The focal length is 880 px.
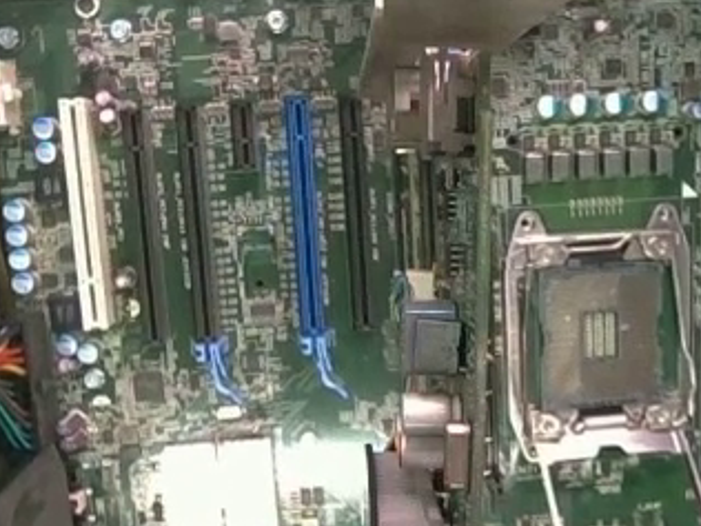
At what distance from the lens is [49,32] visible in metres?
0.33

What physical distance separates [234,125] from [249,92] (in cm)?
1.5

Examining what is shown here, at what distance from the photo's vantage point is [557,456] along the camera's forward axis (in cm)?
34.3

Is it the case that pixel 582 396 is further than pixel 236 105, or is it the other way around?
pixel 582 396

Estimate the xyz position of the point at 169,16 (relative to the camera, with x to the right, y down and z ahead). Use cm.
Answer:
(-6.8, -9.2, 33.3)

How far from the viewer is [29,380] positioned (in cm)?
32.1

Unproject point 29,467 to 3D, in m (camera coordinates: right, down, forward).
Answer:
(-0.109, 0.070, 0.297)

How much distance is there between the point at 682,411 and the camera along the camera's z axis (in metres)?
0.36

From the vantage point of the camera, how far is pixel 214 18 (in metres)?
0.33

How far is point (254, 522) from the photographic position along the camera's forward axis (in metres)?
0.35

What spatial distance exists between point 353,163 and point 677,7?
0.14 meters

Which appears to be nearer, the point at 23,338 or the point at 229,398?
the point at 23,338

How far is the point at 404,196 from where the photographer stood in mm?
339

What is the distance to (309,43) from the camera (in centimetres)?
33.6

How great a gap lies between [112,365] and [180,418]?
0.112 ft

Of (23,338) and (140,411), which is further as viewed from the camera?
(140,411)

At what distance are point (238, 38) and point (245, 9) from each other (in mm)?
11

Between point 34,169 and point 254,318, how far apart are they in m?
0.10

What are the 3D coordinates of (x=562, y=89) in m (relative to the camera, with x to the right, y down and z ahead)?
(0.083, -0.067, 0.342)

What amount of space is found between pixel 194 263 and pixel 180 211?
2.0cm

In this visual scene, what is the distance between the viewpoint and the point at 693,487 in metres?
0.36
